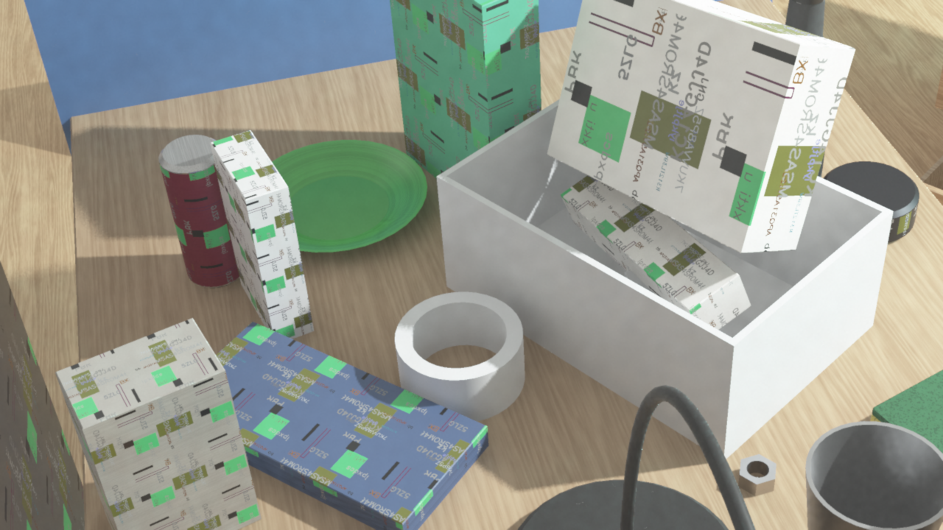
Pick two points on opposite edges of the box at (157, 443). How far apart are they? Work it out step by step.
True size ≈ 10.2 cm
Opposite edges: (89, 468), (235, 416)
Size in pixels = sqrt((235 - 89)^2 + (468 - 416)^2) = 155 px
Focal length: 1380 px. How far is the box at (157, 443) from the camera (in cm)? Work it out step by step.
Depth = focal length * true size / size in pixels = 1380 * 10.2 / 155 = 90.8 cm
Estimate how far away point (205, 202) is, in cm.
115.7
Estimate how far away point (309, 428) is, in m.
1.05
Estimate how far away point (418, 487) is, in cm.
100.3
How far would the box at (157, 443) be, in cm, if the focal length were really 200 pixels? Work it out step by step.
Depth = focal length * true size / size in pixels = 200 * 10.2 / 155 = 13.2 cm
